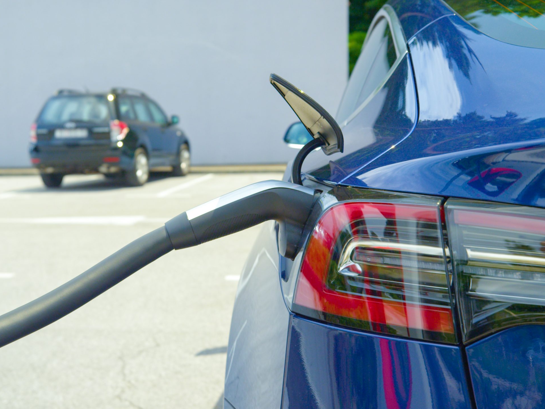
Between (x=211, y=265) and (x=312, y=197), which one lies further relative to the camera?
(x=211, y=265)

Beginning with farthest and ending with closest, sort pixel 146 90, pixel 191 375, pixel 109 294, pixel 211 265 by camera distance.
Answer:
pixel 146 90 > pixel 211 265 > pixel 109 294 > pixel 191 375

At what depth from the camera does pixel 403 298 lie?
2.79ft

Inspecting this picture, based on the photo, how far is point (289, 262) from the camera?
1118 millimetres

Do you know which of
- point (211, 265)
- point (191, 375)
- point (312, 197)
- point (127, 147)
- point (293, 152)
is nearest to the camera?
point (312, 197)

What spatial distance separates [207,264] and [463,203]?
4334mm

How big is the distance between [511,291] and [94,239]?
18.7 ft

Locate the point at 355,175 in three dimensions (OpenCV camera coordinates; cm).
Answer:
(14, -5, 96)

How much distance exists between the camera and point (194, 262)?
5.12 metres

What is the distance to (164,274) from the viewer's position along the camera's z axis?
15.4 feet

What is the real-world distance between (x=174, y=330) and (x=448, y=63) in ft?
8.76

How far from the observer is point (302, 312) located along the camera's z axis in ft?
3.06

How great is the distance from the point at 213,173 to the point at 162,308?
33.6 ft

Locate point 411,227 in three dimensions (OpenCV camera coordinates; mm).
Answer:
(203, 34, 859)

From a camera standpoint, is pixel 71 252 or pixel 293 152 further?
pixel 293 152

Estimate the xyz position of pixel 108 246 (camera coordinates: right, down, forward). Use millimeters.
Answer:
(-1590, 403, 5722)

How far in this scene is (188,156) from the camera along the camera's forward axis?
1355cm

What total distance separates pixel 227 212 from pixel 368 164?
31cm

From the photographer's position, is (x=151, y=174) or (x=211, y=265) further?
(x=151, y=174)

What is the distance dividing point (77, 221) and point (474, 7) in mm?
6578

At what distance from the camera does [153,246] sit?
1216 mm

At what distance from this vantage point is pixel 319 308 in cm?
91

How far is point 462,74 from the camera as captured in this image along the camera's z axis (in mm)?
1058
